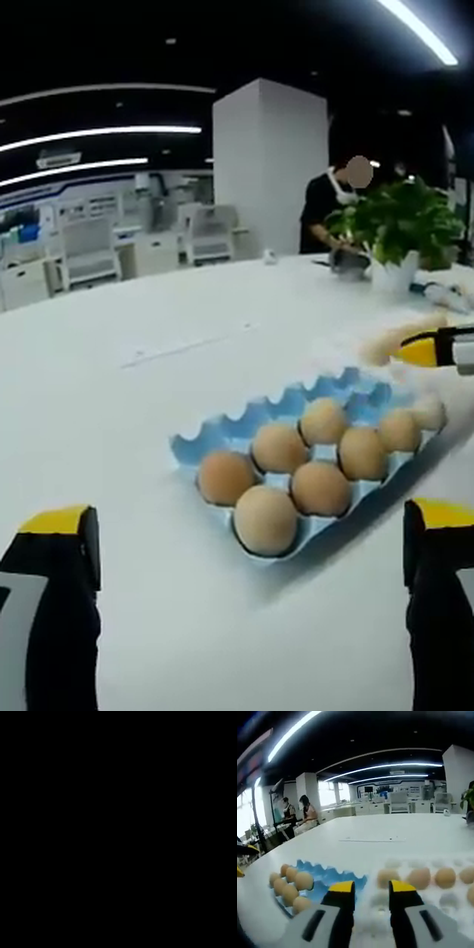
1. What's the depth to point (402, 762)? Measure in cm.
357
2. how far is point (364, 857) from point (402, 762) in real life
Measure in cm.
494
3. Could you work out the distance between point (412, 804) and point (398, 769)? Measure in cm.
416
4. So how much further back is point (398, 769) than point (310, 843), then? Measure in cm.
447
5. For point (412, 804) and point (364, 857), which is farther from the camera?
point (412, 804)
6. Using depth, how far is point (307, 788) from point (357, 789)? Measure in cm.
337
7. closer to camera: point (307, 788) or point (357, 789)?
point (307, 788)
